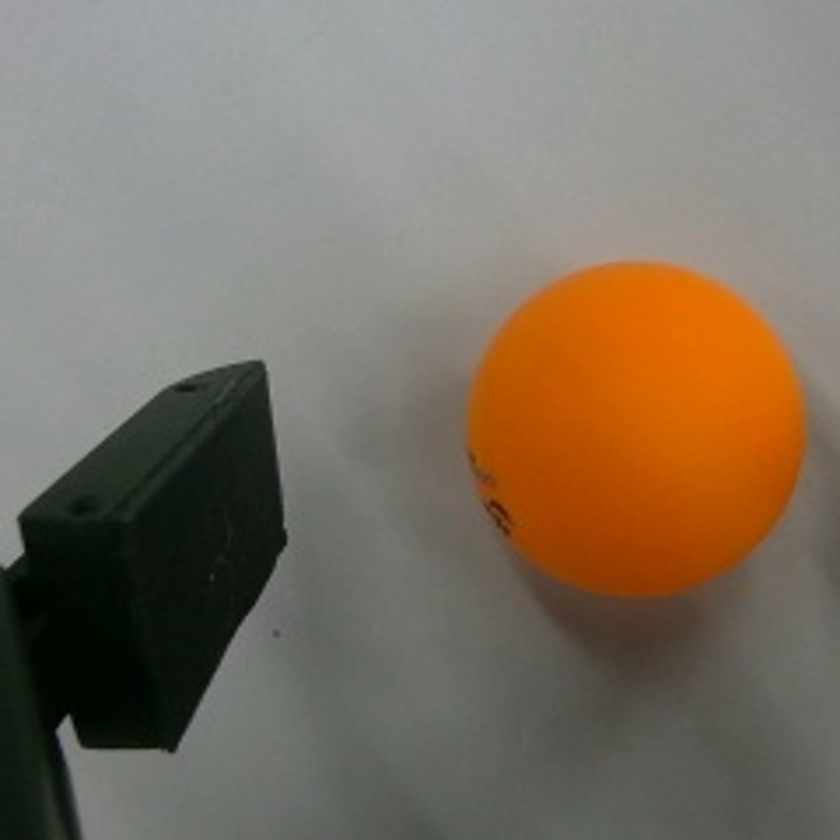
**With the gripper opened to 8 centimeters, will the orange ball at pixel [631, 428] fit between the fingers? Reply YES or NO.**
YES.

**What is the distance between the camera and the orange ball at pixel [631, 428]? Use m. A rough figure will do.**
Approximately 0.08 meters.

